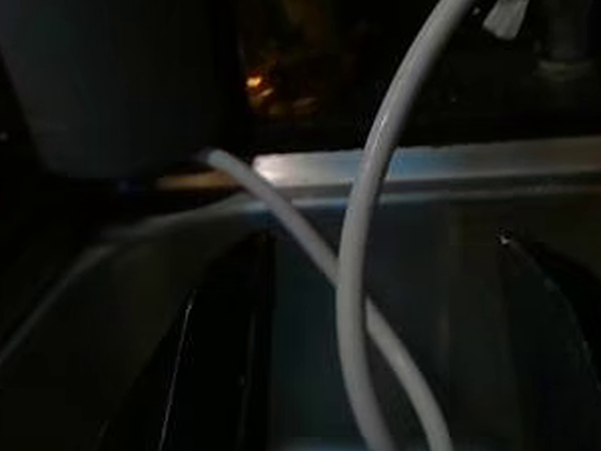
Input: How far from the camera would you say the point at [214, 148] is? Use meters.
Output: I'd estimate 0.452 meters.
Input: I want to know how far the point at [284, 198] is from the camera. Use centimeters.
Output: Close to 44.4 centimeters.
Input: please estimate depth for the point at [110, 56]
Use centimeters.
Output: Looks like 39.8 centimeters.
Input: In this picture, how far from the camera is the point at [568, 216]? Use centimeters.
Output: It's about 41.7 centimeters away.
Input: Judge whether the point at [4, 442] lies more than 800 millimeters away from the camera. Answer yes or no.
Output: No
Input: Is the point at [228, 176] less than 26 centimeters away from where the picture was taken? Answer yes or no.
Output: No
